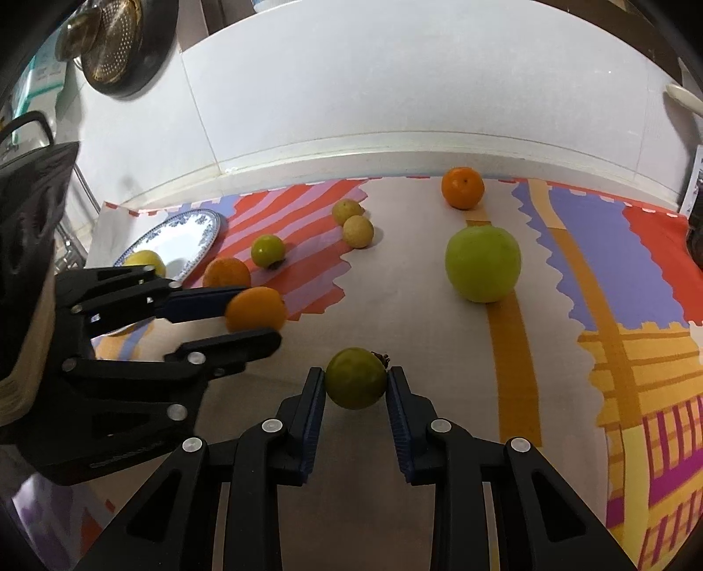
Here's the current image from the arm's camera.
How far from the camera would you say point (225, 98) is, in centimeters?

The estimated depth of point (225, 98) from the camera is 23.4 centimeters.

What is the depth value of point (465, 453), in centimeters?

From the lens, point (465, 453) is about 6.3 centimeters away.

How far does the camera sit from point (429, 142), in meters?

Seen from the camera, point (429, 142) lies at a depth of 0.253 meters.

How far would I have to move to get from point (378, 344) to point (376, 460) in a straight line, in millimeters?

distance from point (378, 344) to point (376, 460) is roughly 68 millimeters

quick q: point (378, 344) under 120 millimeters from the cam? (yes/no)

No

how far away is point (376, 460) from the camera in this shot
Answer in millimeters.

The estimated depth of point (376, 460) from the camera is 114 millimeters.

